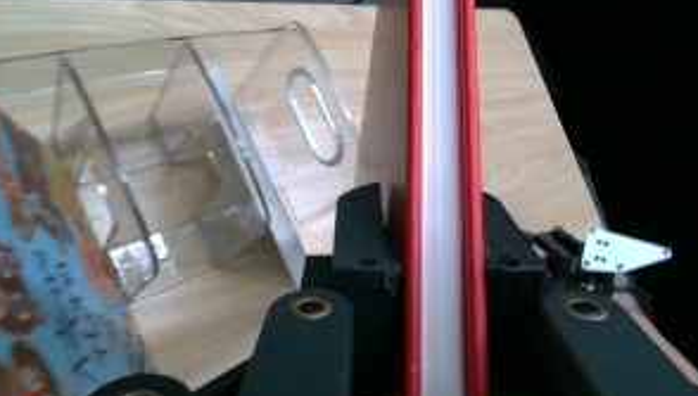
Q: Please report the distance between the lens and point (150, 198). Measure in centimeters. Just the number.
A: 44.0
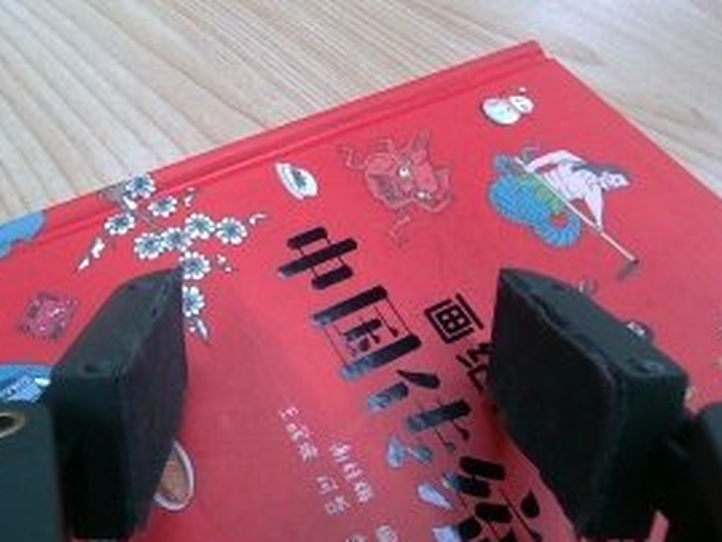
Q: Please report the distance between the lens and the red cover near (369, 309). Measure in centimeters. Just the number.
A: 11.7
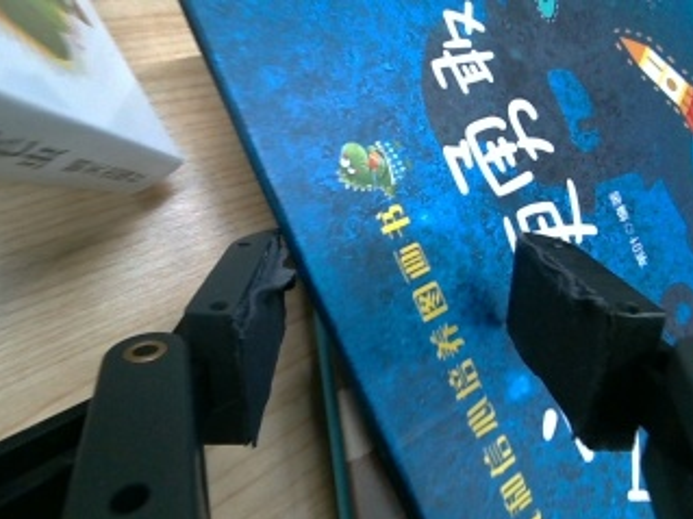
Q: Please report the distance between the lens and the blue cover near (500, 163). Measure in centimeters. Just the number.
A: 12.3
